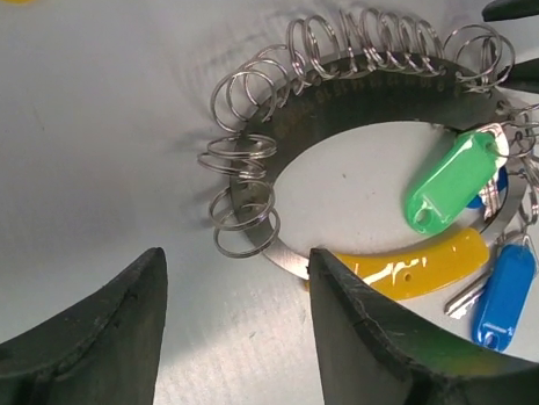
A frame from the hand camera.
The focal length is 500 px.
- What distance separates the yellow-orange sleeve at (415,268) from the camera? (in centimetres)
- Approx. 19 cm
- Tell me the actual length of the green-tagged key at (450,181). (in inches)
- Approx. 2 in
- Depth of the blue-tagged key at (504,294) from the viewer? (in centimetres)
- Approx. 21 cm
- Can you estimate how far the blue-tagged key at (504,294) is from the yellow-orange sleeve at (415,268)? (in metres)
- Approx. 0.05 m
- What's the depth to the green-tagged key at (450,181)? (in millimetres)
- Approx. 196 mm
